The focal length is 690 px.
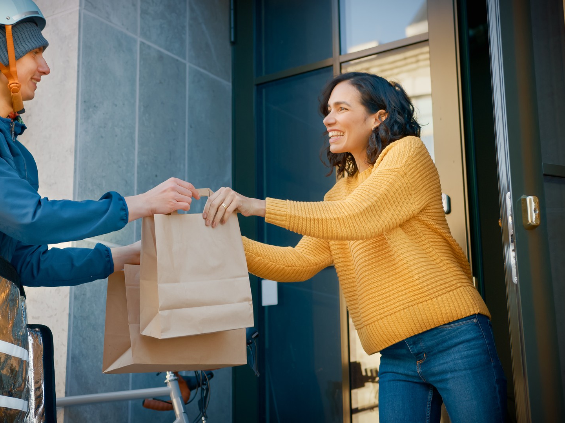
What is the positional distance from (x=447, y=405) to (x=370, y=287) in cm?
39

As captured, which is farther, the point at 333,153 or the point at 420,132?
the point at 420,132

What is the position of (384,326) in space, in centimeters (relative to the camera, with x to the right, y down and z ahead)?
(29, 33, 200)

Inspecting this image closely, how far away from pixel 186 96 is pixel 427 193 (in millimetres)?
1837

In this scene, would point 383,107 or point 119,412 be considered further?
point 119,412

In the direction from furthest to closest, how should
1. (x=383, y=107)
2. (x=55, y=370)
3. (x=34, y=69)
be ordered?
(x=55, y=370), (x=383, y=107), (x=34, y=69)

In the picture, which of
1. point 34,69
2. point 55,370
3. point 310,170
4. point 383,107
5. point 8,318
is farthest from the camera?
point 310,170

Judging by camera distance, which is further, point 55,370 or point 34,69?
point 55,370

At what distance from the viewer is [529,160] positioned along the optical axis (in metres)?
2.10

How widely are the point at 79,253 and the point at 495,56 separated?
142 centimetres

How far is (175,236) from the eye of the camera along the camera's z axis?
5.81 feet

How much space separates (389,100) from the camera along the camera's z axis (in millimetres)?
2318

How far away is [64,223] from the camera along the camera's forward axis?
5.40 ft

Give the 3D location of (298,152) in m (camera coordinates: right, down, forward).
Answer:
(0.08, -0.30, 3.51)

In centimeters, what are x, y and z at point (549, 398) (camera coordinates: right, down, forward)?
(75, 53, 198)

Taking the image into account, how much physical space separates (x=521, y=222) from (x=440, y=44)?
135 cm

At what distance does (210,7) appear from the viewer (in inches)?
149

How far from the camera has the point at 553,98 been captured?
2179 mm

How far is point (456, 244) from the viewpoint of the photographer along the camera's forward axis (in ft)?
7.05

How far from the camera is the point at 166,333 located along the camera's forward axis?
5.46 feet

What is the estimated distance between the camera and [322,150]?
2.62 meters

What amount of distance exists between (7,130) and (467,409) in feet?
4.69

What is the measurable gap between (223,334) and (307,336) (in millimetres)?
1517
